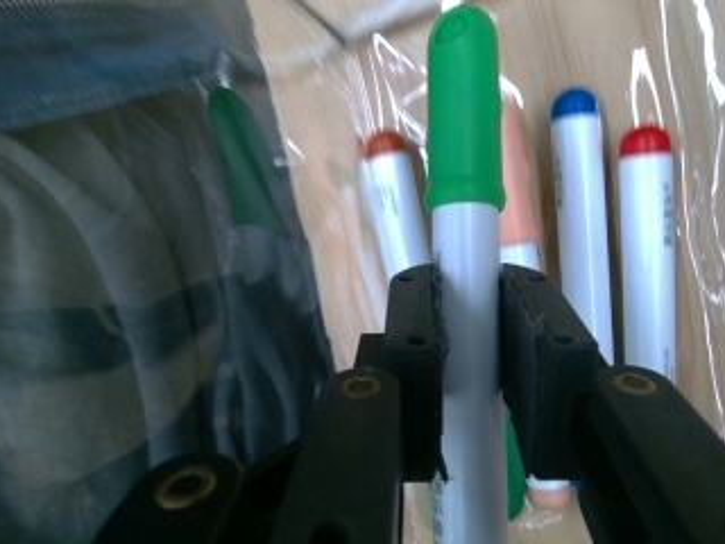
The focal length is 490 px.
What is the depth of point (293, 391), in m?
0.224
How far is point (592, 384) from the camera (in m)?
0.074
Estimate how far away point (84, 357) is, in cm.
19.2
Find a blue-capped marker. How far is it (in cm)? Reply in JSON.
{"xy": [576, 202], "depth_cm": 15.2}
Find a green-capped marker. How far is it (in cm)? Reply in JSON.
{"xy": [465, 168], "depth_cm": 11.2}
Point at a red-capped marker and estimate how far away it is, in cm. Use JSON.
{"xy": [649, 216], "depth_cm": 14.3}
